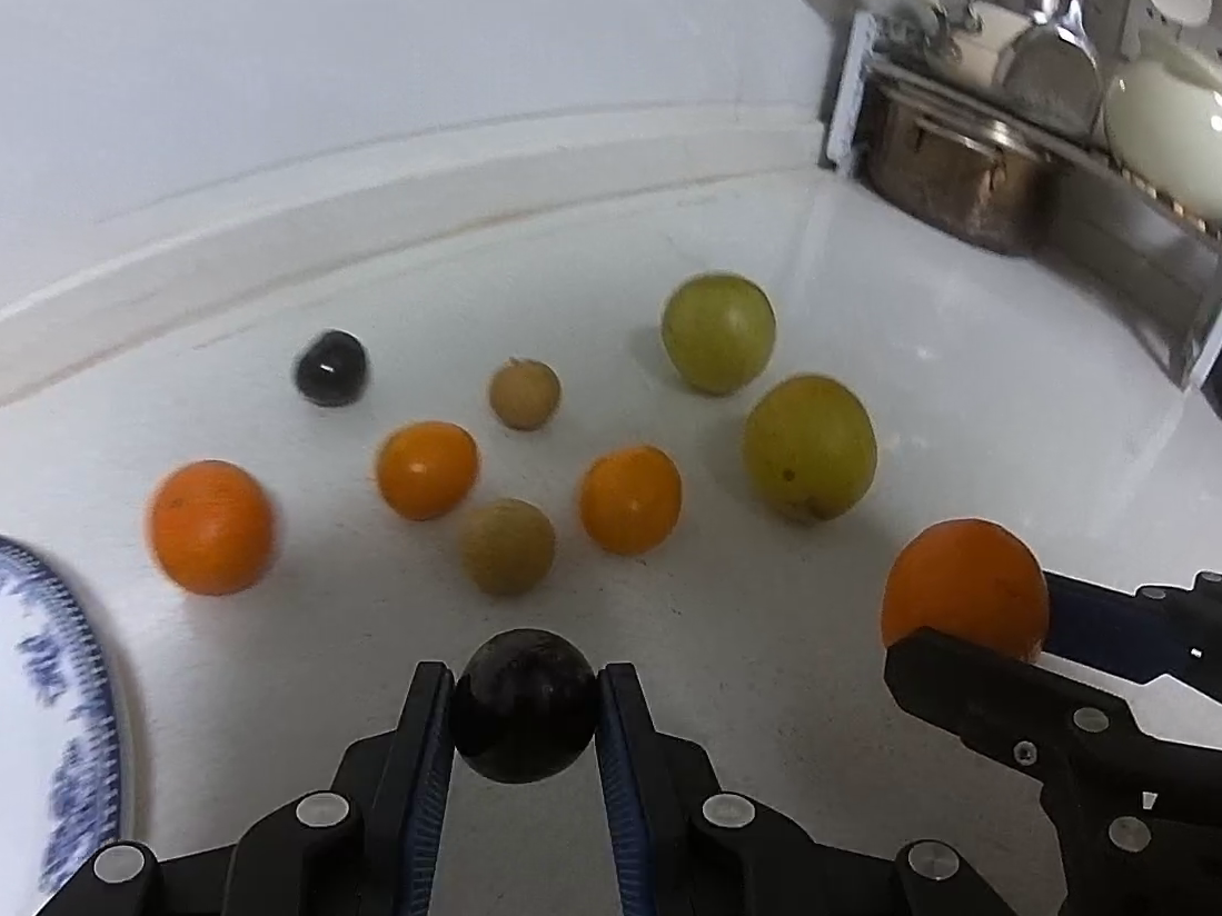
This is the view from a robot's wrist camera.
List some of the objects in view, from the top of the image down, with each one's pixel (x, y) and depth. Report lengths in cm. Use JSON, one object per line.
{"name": "stainless steel pot", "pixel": [980, 179], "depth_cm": 41.9}
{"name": "green round fruit", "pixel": [718, 329], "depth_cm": 25.0}
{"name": "small brown longan", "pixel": [524, 395], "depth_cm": 24.1}
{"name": "green round fruit", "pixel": [810, 447], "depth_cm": 20.3}
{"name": "small brown longan", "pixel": [508, 545], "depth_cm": 19.1}

